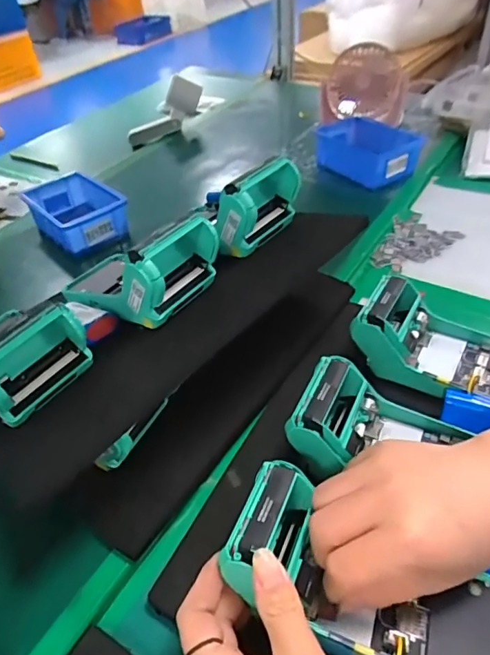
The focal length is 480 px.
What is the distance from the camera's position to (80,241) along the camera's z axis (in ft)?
1.966

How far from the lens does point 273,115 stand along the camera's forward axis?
38.39 inches

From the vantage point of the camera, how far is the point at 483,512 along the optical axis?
258 mm

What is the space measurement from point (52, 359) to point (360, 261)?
38.2cm

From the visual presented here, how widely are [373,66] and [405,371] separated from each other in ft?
1.936

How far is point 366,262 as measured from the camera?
22.84 inches

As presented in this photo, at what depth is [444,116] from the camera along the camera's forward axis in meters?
0.825

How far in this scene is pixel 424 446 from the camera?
290 millimetres

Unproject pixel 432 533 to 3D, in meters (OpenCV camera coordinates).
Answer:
(0.093, 0.103, 0.244)

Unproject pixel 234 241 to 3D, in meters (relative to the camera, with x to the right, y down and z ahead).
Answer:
(-0.009, -0.075, 0.413)

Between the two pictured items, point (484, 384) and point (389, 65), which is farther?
point (389, 65)

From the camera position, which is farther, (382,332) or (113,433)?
(382,332)

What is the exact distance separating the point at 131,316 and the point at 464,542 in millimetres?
268

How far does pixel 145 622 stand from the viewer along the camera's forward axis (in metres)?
0.313

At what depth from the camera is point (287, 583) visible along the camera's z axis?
9.86 inches

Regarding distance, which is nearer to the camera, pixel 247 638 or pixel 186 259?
pixel 247 638

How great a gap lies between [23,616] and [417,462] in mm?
263

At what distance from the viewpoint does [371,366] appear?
17.02 inches

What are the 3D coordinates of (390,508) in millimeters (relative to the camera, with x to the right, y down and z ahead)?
(76, 94, 254)

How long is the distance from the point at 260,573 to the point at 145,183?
2.614ft

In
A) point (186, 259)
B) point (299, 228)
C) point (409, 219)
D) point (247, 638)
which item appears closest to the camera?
point (247, 638)

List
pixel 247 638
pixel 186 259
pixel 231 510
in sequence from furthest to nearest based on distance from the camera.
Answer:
pixel 186 259 > pixel 231 510 > pixel 247 638

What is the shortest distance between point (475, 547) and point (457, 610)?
0.061 m
